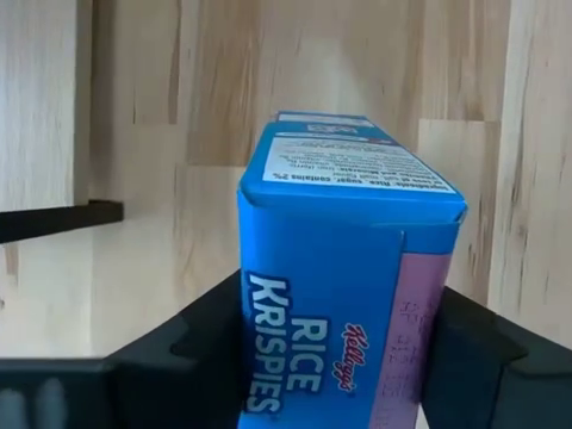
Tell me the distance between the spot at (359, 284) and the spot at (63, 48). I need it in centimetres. 16.5 centimetres
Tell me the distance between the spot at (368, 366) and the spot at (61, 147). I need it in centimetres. 15.5 centimetres
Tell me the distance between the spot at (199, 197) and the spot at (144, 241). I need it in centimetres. 3.9 centimetres
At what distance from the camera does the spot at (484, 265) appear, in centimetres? 19.6 centimetres
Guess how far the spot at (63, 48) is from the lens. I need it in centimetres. 16.2 centimetres
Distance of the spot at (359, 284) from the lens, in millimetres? 63 millimetres
